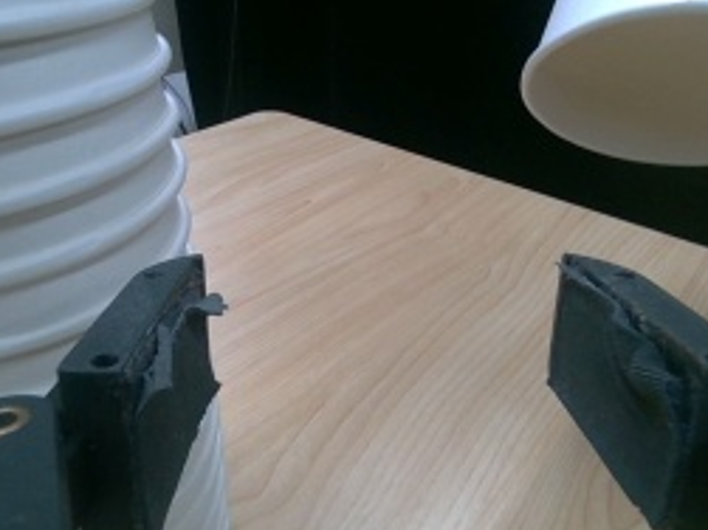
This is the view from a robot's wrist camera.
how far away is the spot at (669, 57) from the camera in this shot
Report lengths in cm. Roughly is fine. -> 17 centimetres
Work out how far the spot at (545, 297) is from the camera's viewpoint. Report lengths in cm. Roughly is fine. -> 38 centimetres
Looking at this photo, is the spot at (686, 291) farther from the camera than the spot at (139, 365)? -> yes
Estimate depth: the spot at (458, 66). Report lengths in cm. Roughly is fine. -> 126 centimetres
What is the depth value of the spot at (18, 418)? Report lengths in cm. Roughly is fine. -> 7 centimetres
